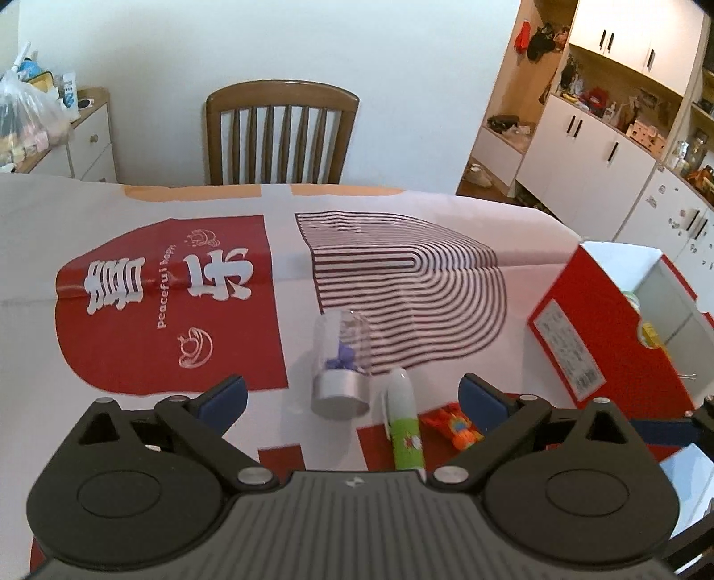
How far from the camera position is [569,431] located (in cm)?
7.5

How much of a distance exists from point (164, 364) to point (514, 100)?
3231mm

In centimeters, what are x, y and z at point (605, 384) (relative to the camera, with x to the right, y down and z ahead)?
(22.6, 7.8, 22.9)

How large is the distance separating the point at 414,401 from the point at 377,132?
1044 millimetres

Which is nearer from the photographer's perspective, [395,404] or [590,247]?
[395,404]

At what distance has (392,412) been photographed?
0.221 metres

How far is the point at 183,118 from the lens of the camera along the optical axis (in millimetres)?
810

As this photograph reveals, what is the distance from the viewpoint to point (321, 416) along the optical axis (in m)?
0.217

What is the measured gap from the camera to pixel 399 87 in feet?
3.083

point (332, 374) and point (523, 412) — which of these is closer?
point (523, 412)

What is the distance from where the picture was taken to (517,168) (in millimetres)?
2335

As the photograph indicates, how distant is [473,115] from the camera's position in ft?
3.553

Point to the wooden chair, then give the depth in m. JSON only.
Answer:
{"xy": [280, 128], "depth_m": 0.938}

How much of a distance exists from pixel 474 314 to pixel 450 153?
42.77 inches

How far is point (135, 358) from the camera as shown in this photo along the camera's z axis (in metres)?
0.212

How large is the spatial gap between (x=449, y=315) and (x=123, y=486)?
0.294m

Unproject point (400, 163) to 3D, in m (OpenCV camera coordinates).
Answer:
(0.177, -0.501, 1.170)

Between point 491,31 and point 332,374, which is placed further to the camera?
point 491,31

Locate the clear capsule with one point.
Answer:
(340, 366)
